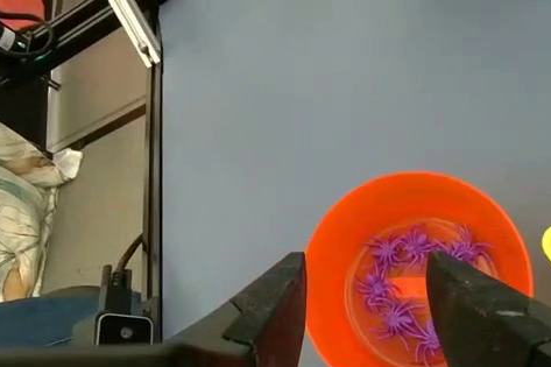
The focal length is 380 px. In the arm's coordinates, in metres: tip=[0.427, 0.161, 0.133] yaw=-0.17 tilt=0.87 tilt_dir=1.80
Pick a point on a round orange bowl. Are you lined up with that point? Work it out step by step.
Round orange bowl: pixel (344, 252)
Going straight down, the gripper lands at: (444, 328)
Gap right in the picture ~ -0.054 m
Gap up in the picture ~ 0.048 m
Picture right, in the arm's axes = (cos(yaw), sin(yaw)) = (cos(-0.17), sin(-0.17)) = (0.986, -0.169)
Picture up, in the arm's axes = (-sin(yaw), cos(yaw)) = (0.169, 0.986)
Move = gap right * picture right + gap up * picture up = -0.054 * (0.986, -0.169) + 0.048 * (0.169, 0.986) = (-0.045, 0.056) m
New position = tip + move = (0.427, 0.161) + (-0.045, 0.056) = (0.382, 0.217) m
Length of the move = sqrt((-0.045)**2 + 0.056**2) = 0.072 m
Lined up (within 0.02 m)? 0.072 >= 0.02, so no
